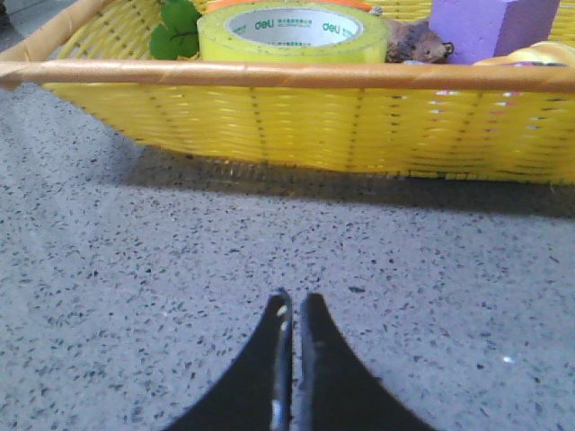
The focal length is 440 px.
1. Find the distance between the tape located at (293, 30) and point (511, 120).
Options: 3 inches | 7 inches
7 inches
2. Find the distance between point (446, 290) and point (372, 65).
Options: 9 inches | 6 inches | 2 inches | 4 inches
4 inches
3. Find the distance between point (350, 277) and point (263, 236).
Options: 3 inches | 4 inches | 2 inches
2 inches
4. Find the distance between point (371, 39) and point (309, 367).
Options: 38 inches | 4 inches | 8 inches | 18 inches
8 inches
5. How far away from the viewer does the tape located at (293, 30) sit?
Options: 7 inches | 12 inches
12 inches
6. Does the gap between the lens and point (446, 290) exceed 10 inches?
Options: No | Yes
No
